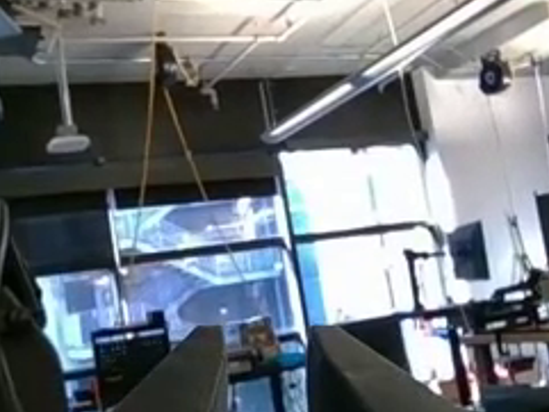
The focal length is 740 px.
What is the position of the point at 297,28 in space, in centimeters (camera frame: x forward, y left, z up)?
(469.1, -12.8, 109.7)

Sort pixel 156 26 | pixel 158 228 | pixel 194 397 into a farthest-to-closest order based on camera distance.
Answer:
pixel 158 228 → pixel 156 26 → pixel 194 397

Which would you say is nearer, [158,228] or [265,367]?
[265,367]

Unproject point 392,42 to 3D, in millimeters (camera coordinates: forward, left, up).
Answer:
(5115, -777, 1093)

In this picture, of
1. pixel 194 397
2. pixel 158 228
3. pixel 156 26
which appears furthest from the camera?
pixel 158 228

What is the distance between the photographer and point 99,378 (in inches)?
159.36

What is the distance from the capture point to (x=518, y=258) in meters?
5.014

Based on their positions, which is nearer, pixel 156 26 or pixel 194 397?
pixel 194 397

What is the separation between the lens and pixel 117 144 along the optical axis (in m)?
5.004

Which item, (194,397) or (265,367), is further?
(265,367)

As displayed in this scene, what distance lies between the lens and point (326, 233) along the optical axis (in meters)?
5.235

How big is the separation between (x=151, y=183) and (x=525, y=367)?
258.5 cm

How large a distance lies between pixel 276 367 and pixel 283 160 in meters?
1.588

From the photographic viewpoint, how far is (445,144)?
5.229m

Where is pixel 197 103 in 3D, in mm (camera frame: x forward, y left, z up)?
(5291, 561, 724)

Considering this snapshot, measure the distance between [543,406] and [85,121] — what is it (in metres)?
3.300

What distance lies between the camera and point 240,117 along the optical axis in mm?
5359

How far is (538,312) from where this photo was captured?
3684 millimetres

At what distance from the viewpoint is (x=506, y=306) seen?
3.825m

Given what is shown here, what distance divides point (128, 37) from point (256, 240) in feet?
5.242

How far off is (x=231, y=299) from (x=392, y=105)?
6.441 feet

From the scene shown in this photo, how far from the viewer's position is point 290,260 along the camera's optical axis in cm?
511.4

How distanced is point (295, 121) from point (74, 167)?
1.565 meters
